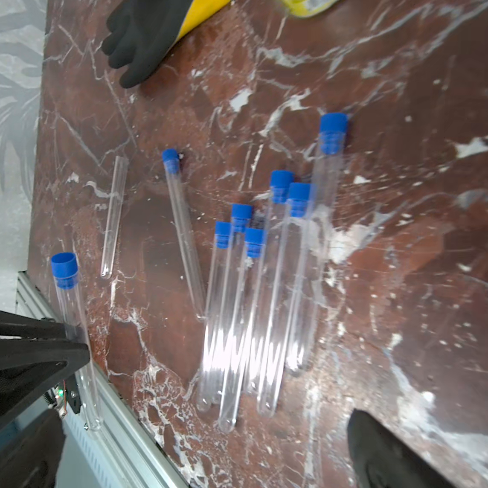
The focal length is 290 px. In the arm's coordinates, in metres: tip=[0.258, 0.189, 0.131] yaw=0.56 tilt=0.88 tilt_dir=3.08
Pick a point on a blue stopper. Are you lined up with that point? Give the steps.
Blue stopper: pixel (62, 262)
Spot straight below the gripper: (342, 343)
Offset right in the image ≈ -0.125 m
Offset up in the image ≈ 0.048 m
Image right, in the arm's axes = (cos(yaw), sin(yaw)) = (cos(0.56), sin(0.56)) = (0.847, 0.531)
Image up, in the arm's axes = (-sin(yaw), cos(yaw)) = (-0.531, 0.847)
Move = offset right · image right + offset up · image up = -0.125 · (0.847, 0.531) + 0.048 · (-0.531, 0.847) = (-0.131, -0.026) m
Goal = tip + move = (0.258, 0.189) + (-0.131, -0.026) = (0.127, 0.163) m
Length of the move = √((-0.131)² + (-0.026)²) = 0.134 m
Lined up (within 0.02 m)? 0.134 ≥ 0.02, so no
